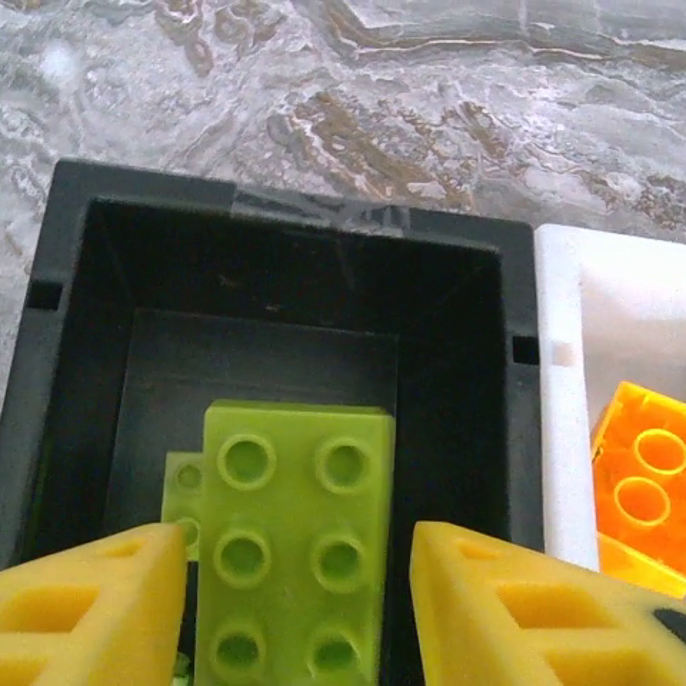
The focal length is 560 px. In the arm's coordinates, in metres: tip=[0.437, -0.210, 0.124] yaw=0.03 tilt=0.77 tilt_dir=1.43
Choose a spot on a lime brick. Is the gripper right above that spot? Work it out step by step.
Lime brick: at (297, 472)
Going straight down, the gripper lands at: (295, 554)
Gap right in the image ≈ -0.001 m
Gap up in the image ≈ 0.013 m
Image right, in the arm's axes = (cos(yaw), sin(yaw)) = (cos(0.03), sin(0.03)) = (1.000, 0.030)
Image up, in the arm's axes = (-sin(yaw), cos(yaw)) = (-0.030, 1.000)
Move = gap right × image right + gap up × image up = -0.001 × (1.000, 0.030) + 0.013 × (-0.030, 1.000) = (-0.001, 0.013) m
Goal = tip + move = (0.437, -0.210) + (-0.001, 0.013) = (0.436, -0.197) m
Length of the move = √((-0.001)² + 0.013²) = 0.013 m
Lined up (within 0.02 m)? 0.013 < 0.02, so yes
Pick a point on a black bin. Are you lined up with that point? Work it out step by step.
Black bin: at (40, 372)
Going straight down, the gripper lands at: (295, 554)
Gap right in the image ≈ -0.051 m
Gap up in the image ≈ 0.035 m
Image right, in the arm's axes = (cos(yaw), sin(yaw)) = (cos(0.03), sin(0.03)) = (1.000, 0.030)
Image up, in the arm's axes = (-sin(yaw), cos(yaw)) = (-0.030, 1.000)
Move = gap right × image right + gap up × image up = -0.051 × (1.000, 0.030) + 0.035 × (-0.030, 1.000) = (-0.052, 0.033) m
Goal = tip + move = (0.437, -0.210) + (-0.052, 0.033) = (0.385, -0.177) m
Length of the move = √((-0.052)² + 0.033²) = 0.062 m
Lined up (within 0.02 m)? 0.062 ≥ 0.02, so no
